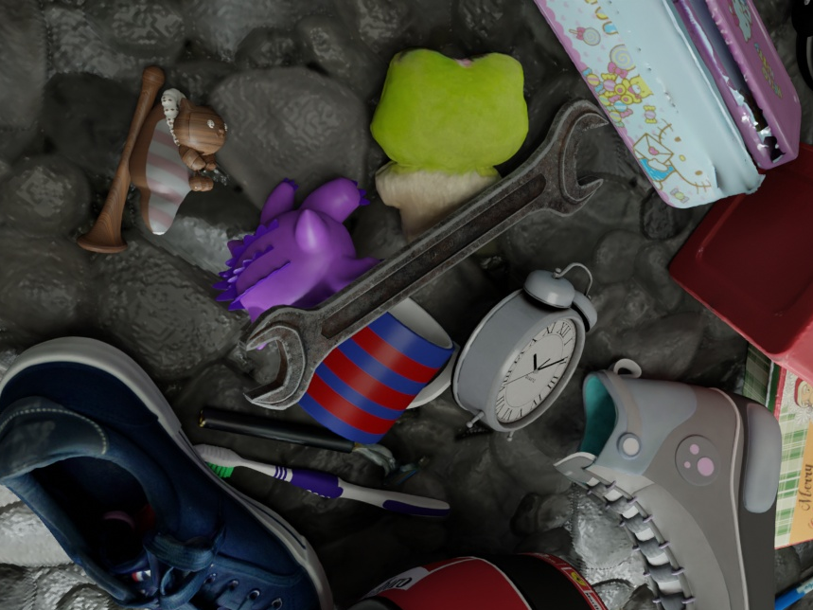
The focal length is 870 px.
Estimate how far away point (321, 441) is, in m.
0.562
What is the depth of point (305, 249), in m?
0.456
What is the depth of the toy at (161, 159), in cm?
46.3
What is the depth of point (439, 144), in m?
0.483
